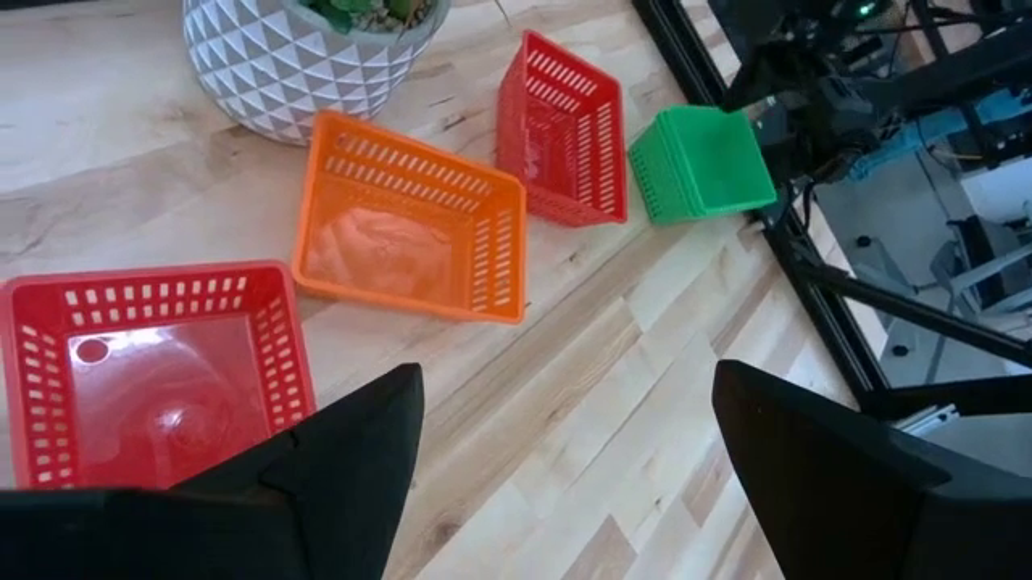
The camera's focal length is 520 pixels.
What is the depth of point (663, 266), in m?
0.57
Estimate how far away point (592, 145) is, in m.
0.51
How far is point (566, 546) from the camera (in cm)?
40.6
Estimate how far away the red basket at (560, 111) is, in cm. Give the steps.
True span ≈ 15.9 cm
Edge pixels: (561, 49), (561, 223)
Span in pixels = 223 − 49 = 174 px
Distance from the camera = focal length × true span / span in pixels = 520 × 15.9 / 174 = 47.5 cm
